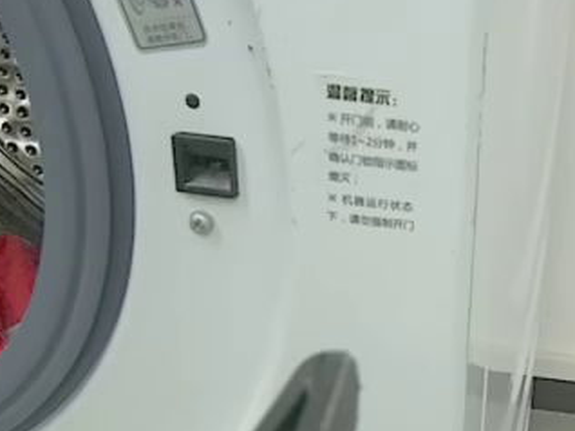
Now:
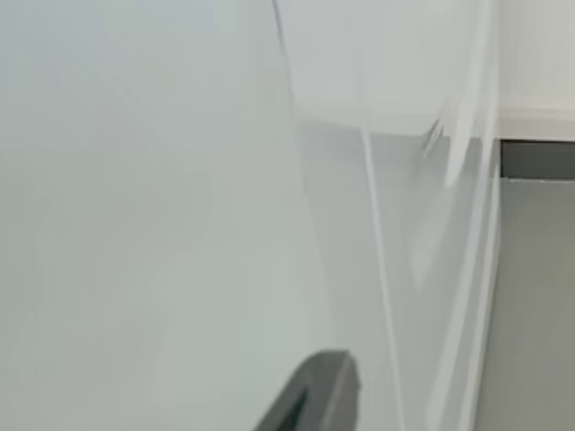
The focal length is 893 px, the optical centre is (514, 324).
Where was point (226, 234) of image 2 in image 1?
out of view
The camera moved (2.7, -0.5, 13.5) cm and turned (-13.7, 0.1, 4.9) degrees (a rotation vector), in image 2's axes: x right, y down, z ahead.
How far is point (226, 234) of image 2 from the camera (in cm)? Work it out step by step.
In image 1: out of view, so can't triangulate
Estimated depth ≈ 20.9 cm
